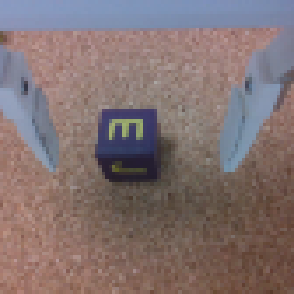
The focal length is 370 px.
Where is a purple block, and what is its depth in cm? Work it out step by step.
Location: (127, 145)
Edges: (127, 110), (127, 180)
Apparent size = 180 - 110 = 70 px
Real size: about 4.4 cm
Depth = focal length * real size / apparent size = 370 * 4.4 / 70 = 23.3 cm
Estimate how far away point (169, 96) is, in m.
0.272
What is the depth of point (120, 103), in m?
0.273
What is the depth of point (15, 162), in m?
0.256
